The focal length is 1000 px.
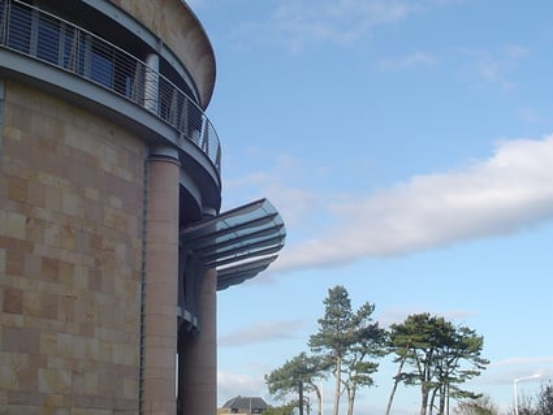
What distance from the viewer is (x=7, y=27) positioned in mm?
23353

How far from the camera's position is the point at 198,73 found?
34.1 meters

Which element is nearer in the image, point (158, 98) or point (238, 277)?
point (158, 98)

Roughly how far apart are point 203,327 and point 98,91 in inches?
596

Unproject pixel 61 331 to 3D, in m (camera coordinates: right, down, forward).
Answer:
(-5.07, 2.92, 23.47)

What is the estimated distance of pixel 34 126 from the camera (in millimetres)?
23781

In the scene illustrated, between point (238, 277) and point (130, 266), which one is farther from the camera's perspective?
point (238, 277)

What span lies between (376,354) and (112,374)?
53960 mm

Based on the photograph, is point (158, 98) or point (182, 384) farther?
point (182, 384)

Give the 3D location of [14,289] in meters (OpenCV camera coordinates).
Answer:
(-5.93, 1.86, 22.48)

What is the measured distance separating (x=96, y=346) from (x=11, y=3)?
28.7 ft

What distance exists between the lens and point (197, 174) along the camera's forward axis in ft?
103

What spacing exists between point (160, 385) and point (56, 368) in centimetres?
375

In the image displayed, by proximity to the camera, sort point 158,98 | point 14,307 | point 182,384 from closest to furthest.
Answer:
point 14,307, point 158,98, point 182,384

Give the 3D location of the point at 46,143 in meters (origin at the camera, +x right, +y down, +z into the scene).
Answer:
(-5.59, -1.55, 24.02)

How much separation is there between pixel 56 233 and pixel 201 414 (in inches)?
601

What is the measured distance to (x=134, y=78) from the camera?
28129 millimetres

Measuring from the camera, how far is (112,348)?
2513cm

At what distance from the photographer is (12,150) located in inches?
909

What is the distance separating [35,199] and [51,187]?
623 mm

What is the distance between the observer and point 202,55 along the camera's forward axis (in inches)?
1327

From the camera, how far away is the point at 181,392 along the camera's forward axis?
3754 centimetres

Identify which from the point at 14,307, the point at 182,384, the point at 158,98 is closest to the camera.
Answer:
the point at 14,307
